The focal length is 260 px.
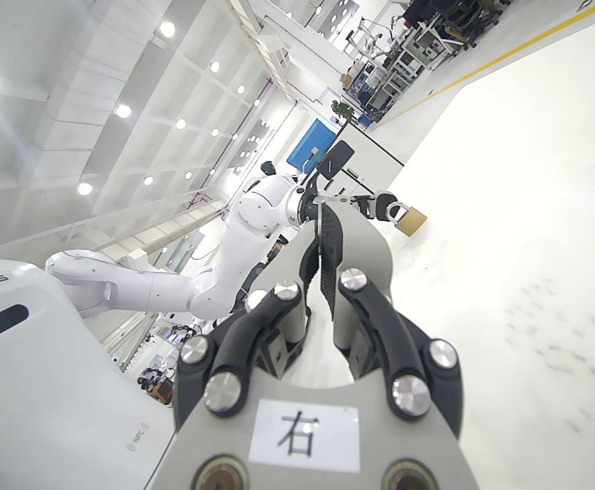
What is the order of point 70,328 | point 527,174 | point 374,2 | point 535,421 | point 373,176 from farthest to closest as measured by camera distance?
1. point 374,2
2. point 373,176
3. point 70,328
4. point 527,174
5. point 535,421

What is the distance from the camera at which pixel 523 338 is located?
7.02 inches

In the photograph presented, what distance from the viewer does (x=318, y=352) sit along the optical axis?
0.51 m

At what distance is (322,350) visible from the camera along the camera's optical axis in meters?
0.49

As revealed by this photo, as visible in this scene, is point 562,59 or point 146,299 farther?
point 146,299

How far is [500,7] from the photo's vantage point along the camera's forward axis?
2923 mm

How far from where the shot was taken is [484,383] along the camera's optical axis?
189 mm

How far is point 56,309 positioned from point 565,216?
0.64 m

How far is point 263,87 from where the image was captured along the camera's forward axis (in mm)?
5814

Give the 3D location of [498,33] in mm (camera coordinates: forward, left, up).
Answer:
(2603, -2506, 2611)

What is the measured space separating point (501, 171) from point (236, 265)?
0.46 m

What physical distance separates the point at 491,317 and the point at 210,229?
6.77 meters

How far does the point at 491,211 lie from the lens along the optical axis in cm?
27.9

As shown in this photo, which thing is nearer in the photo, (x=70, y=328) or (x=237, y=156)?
(x=70, y=328)

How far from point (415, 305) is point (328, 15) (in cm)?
742.6

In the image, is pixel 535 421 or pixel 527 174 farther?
pixel 527 174

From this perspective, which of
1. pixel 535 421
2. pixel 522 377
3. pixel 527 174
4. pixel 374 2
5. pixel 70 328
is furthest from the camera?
pixel 374 2

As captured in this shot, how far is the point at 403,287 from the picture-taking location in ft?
1.19

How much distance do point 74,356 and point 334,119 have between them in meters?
6.57

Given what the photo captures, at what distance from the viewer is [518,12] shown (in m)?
2.35

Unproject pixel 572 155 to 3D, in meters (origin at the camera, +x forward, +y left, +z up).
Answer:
(0.211, -0.267, 0.084)

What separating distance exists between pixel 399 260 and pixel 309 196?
0.18 meters

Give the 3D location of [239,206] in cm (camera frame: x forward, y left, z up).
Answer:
(46.2, 10.4, 7.2)
